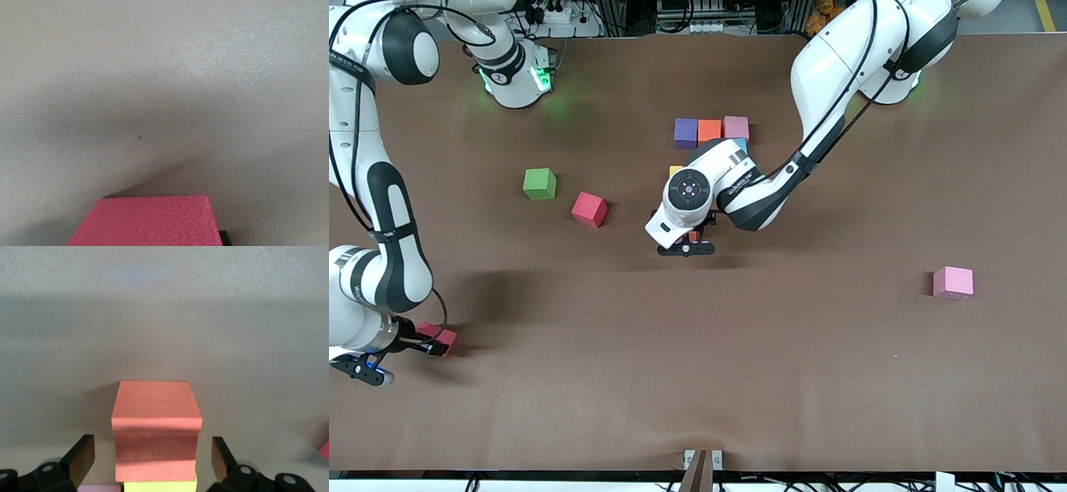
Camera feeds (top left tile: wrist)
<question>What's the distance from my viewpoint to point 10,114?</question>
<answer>16.6 centimeters</answer>
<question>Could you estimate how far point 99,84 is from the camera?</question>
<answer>16.2 centimeters</answer>
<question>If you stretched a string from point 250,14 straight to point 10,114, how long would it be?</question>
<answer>13.4 centimeters</answer>
